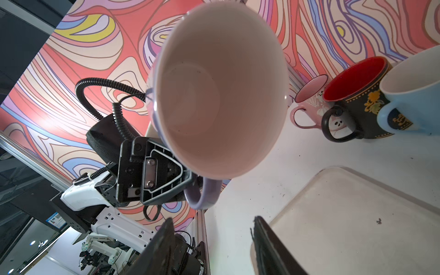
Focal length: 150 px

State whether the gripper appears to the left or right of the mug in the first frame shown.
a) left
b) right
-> a) left
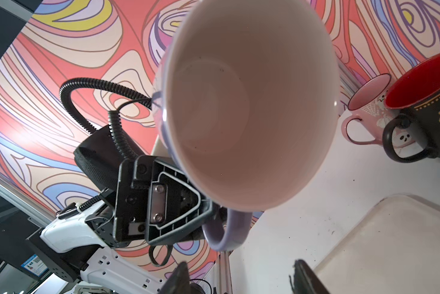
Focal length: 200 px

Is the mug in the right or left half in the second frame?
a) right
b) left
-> a) right
